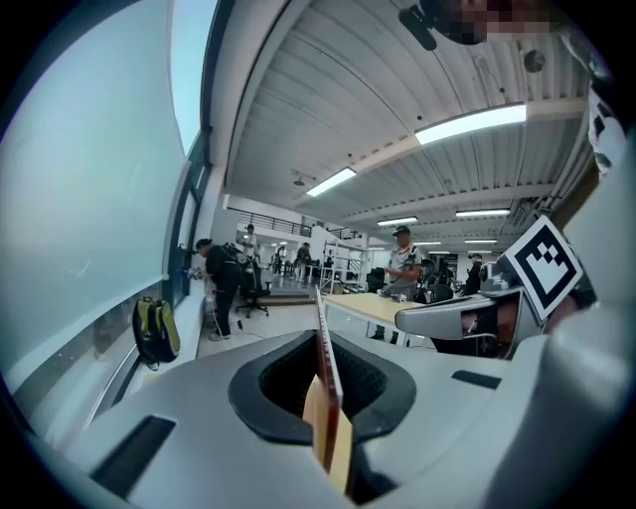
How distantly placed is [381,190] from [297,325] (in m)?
3.211

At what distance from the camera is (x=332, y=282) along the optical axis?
14.479 feet

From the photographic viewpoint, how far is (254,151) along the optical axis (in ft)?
6.911

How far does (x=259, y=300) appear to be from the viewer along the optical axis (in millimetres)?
3108

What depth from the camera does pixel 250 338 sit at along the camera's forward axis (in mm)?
1767

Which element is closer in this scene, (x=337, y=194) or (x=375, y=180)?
(x=375, y=180)

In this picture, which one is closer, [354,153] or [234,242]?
[354,153]

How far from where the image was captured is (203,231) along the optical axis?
2.009m

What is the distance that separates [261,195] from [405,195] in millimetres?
3498

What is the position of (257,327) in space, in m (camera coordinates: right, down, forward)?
(-0.901, 1.081, 2.114)

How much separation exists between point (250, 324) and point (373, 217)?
4096 millimetres

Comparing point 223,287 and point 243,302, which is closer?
point 223,287

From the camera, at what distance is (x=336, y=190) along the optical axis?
10.702 ft

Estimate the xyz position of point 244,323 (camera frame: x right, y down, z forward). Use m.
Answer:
(-1.137, 1.053, 2.155)

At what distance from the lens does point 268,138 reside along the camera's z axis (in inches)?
71.91

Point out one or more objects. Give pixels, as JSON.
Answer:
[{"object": "card stand", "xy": [324, 373]}]

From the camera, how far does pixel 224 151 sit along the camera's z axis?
1744 mm

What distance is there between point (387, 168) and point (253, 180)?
2784mm
